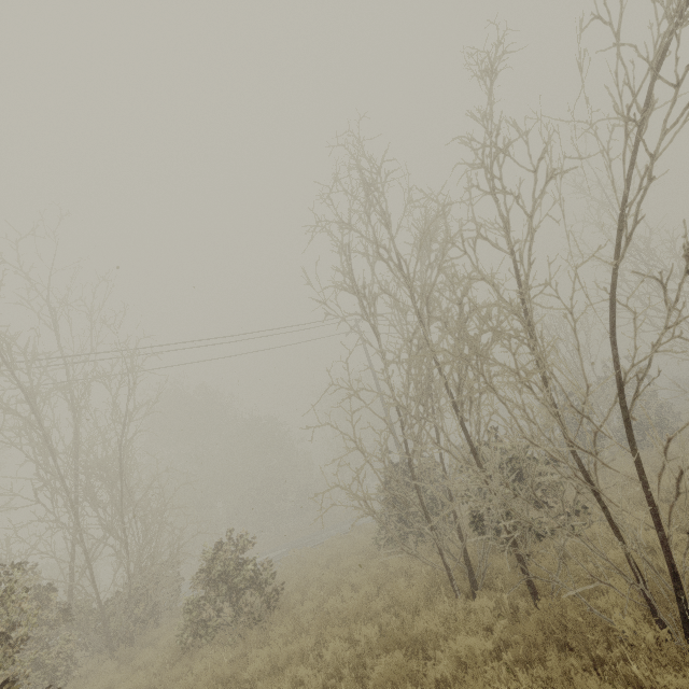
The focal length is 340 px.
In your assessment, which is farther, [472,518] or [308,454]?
[308,454]

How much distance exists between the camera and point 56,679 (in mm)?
9227

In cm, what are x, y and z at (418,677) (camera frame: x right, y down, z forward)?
(115, 519, 536)

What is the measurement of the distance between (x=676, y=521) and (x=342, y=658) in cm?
775

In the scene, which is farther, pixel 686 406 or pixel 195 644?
pixel 686 406

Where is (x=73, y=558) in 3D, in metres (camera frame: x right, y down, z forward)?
(-9.65, 7.61, 12.27)

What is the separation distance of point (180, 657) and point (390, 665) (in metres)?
7.20

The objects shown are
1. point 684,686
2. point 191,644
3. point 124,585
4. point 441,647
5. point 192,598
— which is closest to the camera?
point 684,686

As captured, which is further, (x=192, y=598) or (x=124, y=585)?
(x=124, y=585)

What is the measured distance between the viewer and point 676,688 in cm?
381

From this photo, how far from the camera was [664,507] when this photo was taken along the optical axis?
8172 mm

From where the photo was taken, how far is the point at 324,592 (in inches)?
442

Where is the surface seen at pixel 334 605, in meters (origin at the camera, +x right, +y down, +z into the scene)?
(-0.28, 7.10, 9.38)

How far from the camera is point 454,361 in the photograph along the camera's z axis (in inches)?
207

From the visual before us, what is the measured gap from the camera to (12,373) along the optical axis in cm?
1085

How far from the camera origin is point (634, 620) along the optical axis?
4.95 m

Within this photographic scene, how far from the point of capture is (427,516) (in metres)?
8.46

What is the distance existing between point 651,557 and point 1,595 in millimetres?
11846

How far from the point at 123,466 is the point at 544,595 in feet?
48.2

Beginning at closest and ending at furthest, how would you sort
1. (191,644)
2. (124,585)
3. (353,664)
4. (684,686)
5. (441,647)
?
(684,686) < (441,647) < (353,664) < (191,644) < (124,585)
